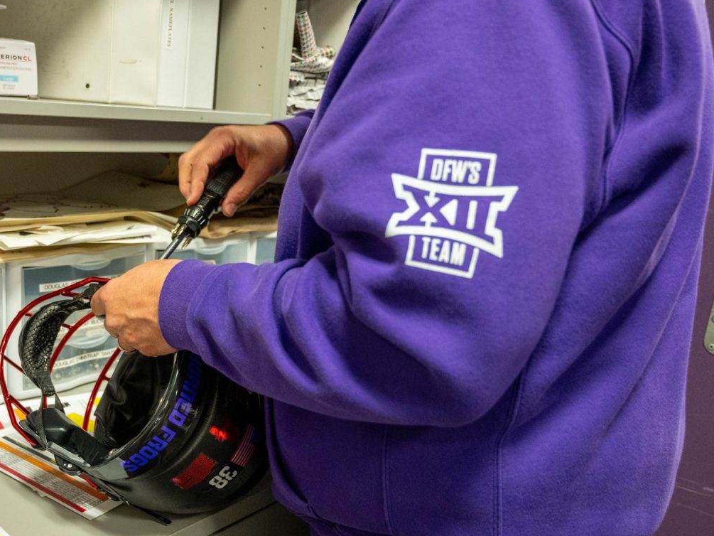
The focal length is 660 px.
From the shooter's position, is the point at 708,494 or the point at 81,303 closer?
the point at 81,303

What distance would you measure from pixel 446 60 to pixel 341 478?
42 cm

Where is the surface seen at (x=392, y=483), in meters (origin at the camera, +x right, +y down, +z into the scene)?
(0.03, 0.21, 0.64)

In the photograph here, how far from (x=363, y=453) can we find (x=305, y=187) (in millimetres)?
272

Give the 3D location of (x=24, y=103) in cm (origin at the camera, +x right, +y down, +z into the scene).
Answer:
(-45, -22, 90)

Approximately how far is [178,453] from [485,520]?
0.37 meters

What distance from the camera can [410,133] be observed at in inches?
19.3

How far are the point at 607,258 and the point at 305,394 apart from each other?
0.27 meters

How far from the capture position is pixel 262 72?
4.29 ft

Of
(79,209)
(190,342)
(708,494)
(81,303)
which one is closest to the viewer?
(190,342)

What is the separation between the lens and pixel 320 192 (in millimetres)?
536

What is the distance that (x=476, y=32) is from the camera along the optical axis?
0.48 meters

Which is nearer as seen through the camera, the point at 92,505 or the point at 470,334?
the point at 470,334

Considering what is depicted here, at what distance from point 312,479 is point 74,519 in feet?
1.20

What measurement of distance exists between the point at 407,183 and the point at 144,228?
84 centimetres

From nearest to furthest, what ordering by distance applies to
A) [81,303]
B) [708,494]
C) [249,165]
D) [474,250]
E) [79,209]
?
[474,250] → [81,303] → [249,165] → [79,209] → [708,494]

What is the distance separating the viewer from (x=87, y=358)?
124cm

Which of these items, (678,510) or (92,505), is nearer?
(92,505)

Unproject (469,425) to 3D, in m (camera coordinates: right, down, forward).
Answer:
(0.10, 0.14, 0.61)

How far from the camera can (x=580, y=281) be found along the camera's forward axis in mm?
535

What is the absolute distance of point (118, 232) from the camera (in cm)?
117

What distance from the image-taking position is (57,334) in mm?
934

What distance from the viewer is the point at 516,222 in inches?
18.4
